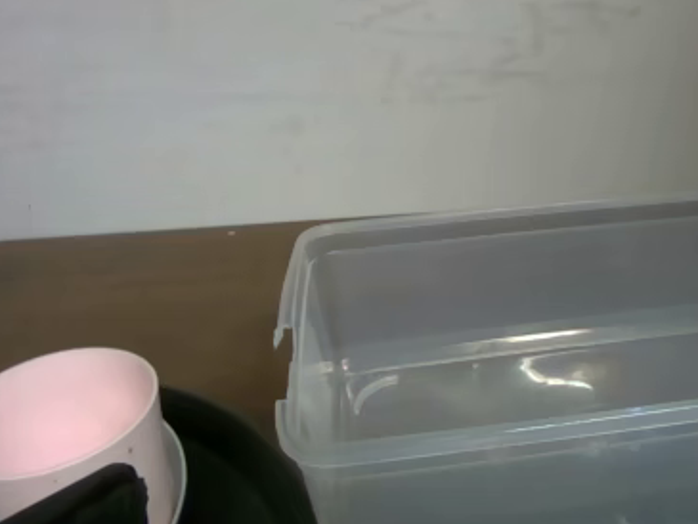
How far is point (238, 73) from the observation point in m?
0.582

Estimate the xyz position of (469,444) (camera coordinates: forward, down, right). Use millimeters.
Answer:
(199, 60, 40)

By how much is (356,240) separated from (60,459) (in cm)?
17.5

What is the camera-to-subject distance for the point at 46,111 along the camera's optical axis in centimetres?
60.6

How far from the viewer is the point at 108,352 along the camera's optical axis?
29.0cm

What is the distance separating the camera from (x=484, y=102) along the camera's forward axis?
1.906 feet

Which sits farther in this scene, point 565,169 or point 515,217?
point 565,169

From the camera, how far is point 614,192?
2.027 feet

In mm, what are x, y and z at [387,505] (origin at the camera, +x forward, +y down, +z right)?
(216, 86, 14)

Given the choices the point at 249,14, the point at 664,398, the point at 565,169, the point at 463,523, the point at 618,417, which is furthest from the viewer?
the point at 565,169

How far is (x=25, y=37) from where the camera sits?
577mm

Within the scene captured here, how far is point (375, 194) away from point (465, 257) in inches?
10.88

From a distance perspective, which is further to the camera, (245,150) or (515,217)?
(245,150)

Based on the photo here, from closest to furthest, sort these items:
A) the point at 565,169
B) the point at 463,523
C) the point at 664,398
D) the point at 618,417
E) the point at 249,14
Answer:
1. the point at 618,417
2. the point at 463,523
3. the point at 664,398
4. the point at 249,14
5. the point at 565,169

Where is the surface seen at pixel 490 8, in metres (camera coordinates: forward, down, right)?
(0.543, -0.226, 0.126)

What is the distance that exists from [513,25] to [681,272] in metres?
0.286

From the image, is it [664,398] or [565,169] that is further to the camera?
[565,169]

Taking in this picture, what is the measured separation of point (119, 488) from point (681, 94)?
625 millimetres

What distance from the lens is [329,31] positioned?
560 mm

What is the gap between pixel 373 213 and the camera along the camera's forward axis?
2.100 ft

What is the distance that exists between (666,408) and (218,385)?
0.289 meters

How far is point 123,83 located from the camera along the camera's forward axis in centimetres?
59.1

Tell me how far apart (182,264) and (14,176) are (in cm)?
19.8
